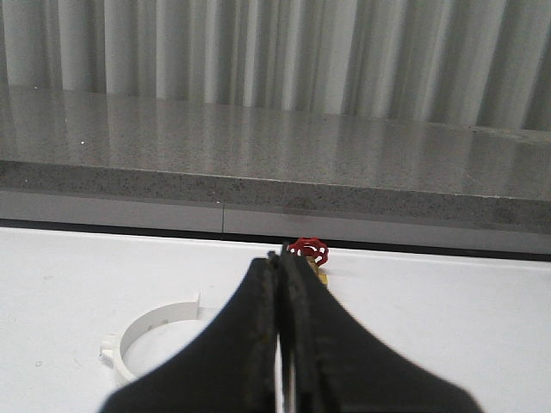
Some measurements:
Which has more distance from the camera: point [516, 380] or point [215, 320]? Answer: point [516, 380]
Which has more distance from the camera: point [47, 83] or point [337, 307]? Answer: point [47, 83]
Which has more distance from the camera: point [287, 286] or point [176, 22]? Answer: point [176, 22]
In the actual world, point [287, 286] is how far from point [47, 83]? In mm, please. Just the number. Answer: 1255
